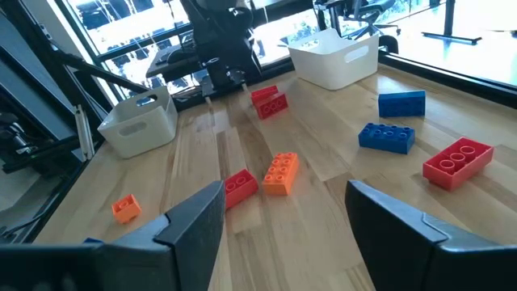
**lateral offset of the blue block at <381, 137> from the gripper fingers?**
145 mm to the right

**Would a 110 mm advance of the TCP along its approach vector fall short of the blue block at <381, 137>? True or false?**
true

**Fingertips: closer than 100 mm to the orange block at <279, 179>? True or false?**
false

